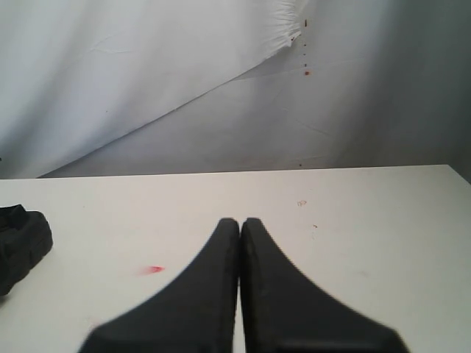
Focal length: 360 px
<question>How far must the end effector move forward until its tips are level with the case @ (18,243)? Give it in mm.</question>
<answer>approx. 267 millimeters</answer>
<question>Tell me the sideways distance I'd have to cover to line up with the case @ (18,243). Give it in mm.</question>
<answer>left: 249 millimeters</answer>
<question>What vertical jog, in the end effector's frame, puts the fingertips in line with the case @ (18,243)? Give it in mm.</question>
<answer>down: 164 millimeters</answer>
